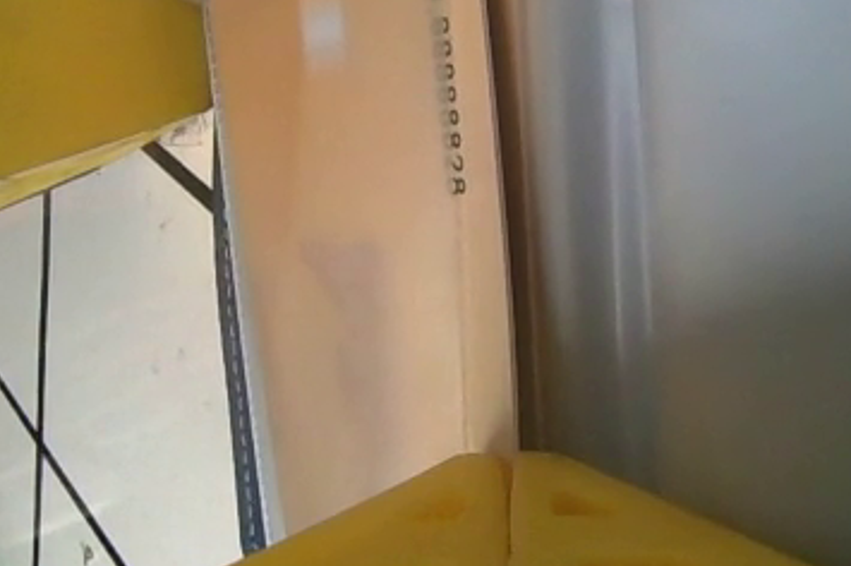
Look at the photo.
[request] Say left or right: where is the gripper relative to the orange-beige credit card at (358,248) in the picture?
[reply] right
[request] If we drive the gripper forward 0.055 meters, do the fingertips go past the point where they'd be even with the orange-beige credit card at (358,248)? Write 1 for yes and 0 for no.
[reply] 1
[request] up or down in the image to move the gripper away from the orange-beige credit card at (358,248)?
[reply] down
